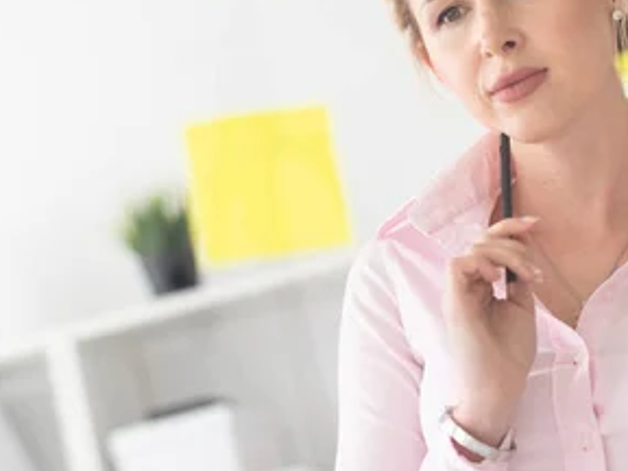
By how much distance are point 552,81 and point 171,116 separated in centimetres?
124

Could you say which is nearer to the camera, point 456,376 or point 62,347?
point 456,376

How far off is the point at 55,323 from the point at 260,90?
18.9 inches

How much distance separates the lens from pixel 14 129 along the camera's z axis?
7.71 ft

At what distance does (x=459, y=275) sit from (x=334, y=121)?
114 cm

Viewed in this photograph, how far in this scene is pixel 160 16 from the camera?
7.51 feet

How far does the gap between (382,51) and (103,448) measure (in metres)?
0.69

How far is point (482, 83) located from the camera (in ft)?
3.63

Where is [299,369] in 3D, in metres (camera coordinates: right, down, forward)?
(-0.02, 0.19, 2.13)

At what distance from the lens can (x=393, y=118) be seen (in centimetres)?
208

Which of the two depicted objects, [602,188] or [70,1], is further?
[70,1]

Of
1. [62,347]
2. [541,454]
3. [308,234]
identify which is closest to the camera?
[541,454]

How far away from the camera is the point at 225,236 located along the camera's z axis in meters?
1.65

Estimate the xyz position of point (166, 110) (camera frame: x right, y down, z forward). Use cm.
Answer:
(-22, -19, 227)

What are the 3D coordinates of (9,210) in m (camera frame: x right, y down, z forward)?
(-0.47, -0.04, 2.34)

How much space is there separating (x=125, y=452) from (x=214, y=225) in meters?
0.54

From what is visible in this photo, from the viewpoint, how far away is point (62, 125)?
2.33 metres

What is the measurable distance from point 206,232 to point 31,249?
779 millimetres

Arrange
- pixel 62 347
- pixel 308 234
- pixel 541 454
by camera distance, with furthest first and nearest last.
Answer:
pixel 62 347 → pixel 308 234 → pixel 541 454

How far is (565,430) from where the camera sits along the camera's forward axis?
1.02 metres

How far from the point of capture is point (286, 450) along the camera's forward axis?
2123 mm

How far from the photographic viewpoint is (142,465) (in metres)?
2.05

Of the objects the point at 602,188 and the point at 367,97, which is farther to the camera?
the point at 367,97
